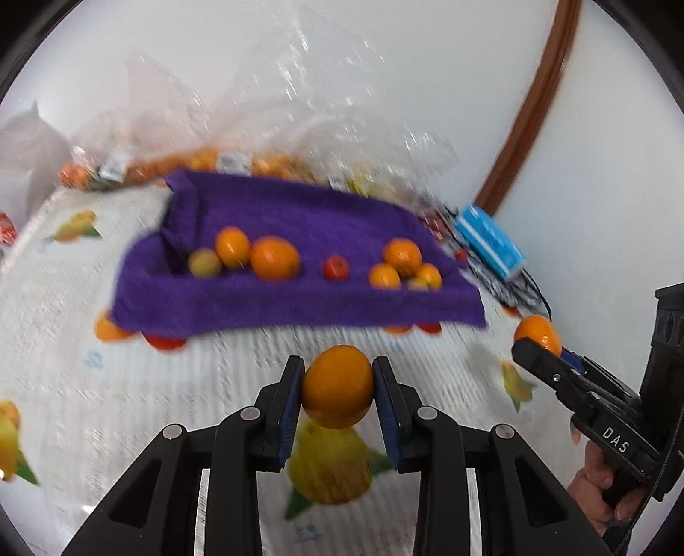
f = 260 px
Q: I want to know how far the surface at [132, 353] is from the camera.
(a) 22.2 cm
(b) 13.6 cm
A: b
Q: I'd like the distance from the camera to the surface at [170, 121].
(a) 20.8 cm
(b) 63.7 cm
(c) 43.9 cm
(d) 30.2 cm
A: a
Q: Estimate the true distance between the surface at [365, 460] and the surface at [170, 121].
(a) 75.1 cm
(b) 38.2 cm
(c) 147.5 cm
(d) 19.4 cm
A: b
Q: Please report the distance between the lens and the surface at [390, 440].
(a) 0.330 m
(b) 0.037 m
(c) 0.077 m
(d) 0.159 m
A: c
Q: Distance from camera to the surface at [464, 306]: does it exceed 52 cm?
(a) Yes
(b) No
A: b
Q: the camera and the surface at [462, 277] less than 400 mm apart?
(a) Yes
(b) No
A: a
